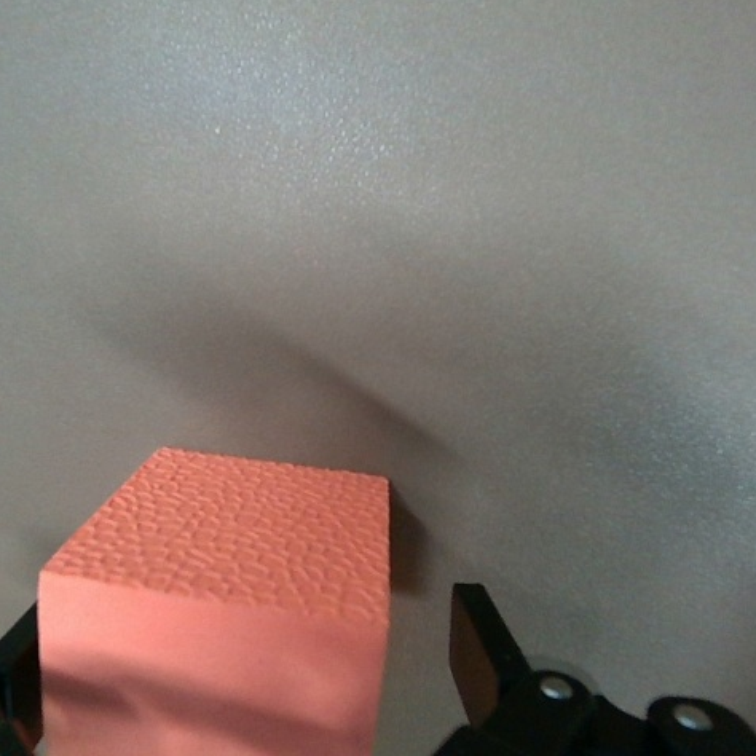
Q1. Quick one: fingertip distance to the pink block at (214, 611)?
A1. approximately 62 mm

